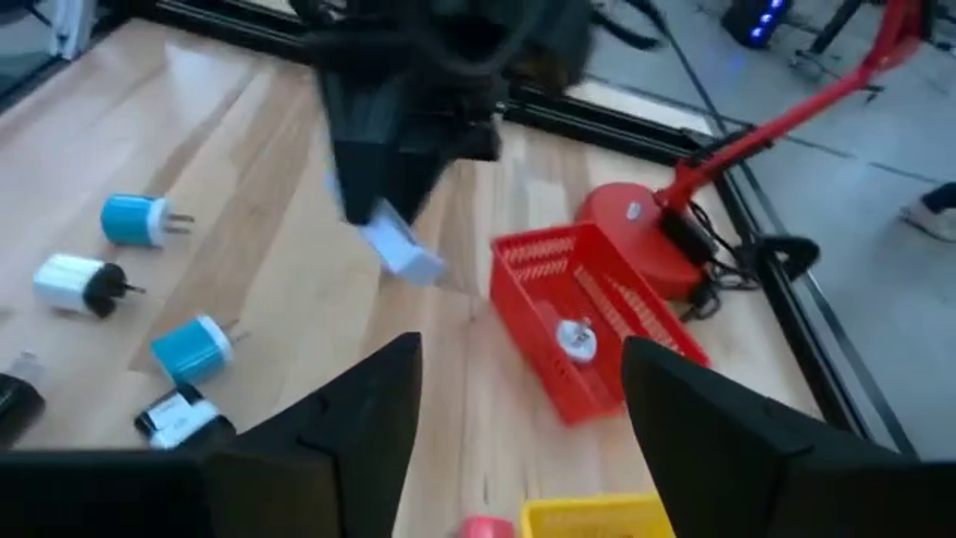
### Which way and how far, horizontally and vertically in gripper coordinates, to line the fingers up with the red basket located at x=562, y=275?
right 6.5 centimetres, then down 10.4 centimetres

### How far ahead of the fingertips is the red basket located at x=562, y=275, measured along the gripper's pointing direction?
31.9 centimetres

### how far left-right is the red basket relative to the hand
right 6.5 centimetres

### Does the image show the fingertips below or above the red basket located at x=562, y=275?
below

